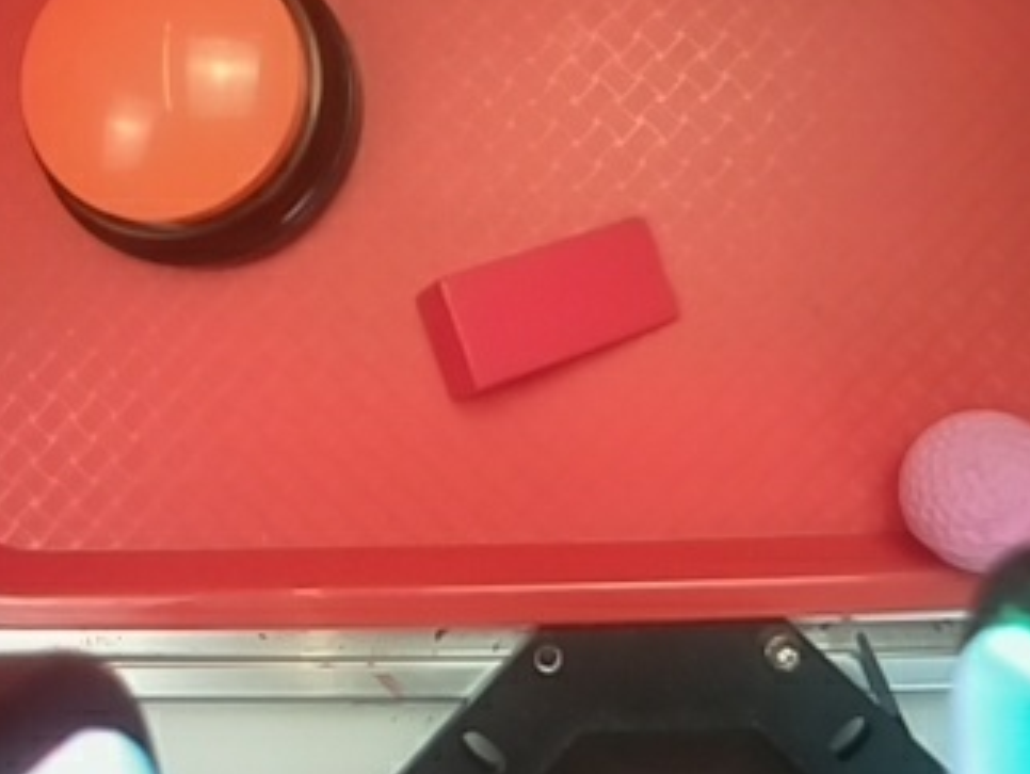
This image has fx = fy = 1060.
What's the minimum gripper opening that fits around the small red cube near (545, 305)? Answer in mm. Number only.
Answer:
33
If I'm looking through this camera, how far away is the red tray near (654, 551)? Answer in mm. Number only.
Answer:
292
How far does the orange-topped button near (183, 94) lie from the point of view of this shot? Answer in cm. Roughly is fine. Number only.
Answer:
26
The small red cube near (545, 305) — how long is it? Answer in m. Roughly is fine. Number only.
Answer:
0.07
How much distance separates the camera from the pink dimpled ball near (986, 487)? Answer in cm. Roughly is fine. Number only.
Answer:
27
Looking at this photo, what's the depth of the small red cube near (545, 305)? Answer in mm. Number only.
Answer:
292
